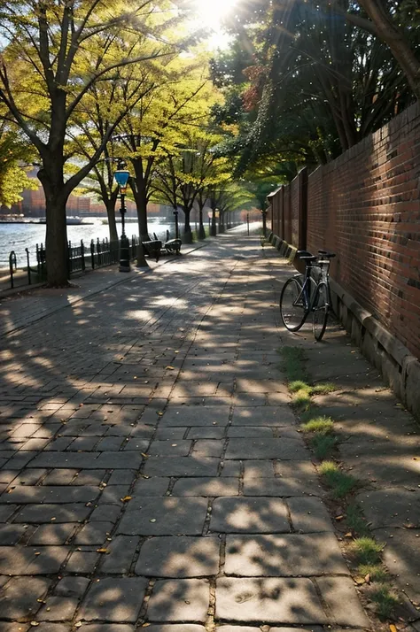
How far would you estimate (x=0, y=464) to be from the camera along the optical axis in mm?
4426

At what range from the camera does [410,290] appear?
531 cm

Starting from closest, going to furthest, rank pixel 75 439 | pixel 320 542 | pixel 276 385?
pixel 320 542, pixel 75 439, pixel 276 385

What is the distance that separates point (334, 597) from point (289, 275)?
15.9 meters

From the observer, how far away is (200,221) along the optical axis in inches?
2051

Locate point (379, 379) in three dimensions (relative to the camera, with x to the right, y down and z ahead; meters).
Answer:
(1.79, 0.67, 6.18)

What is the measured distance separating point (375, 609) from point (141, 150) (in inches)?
860

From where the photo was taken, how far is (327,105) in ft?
63.0

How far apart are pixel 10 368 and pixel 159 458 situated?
12.1 feet

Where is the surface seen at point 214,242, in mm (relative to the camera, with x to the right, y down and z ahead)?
(407, -6177, 48812)

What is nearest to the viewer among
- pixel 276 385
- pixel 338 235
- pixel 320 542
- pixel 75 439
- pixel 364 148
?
pixel 320 542

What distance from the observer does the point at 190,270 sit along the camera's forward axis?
2183cm

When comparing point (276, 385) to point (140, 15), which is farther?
point (140, 15)

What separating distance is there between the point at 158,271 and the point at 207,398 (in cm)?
1610

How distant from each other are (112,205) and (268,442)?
1212 inches

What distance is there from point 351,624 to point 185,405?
132 inches

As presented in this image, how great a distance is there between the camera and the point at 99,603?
2730mm

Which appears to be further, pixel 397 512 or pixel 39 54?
pixel 39 54

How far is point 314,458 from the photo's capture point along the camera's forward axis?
442 centimetres

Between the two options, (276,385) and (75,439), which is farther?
(276,385)

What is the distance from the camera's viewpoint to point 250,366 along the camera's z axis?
724 cm

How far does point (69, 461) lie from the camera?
444 cm

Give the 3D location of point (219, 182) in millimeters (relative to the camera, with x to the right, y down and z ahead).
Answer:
(763, -10933, 47938)
